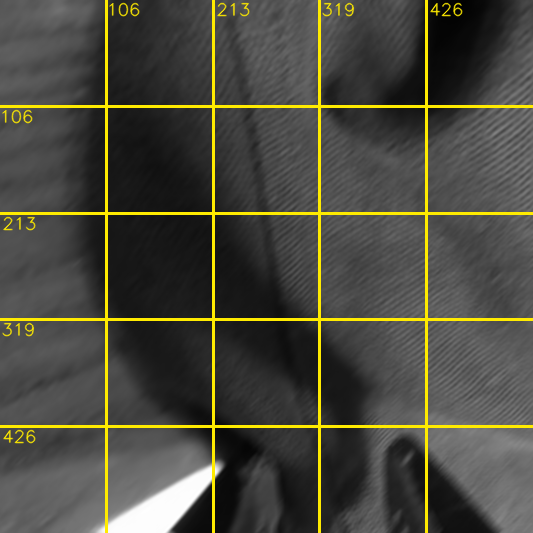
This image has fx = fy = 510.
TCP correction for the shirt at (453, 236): Right: 2.4 cm, up: 3.8 cm.
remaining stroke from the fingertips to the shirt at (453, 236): 1.9 cm.
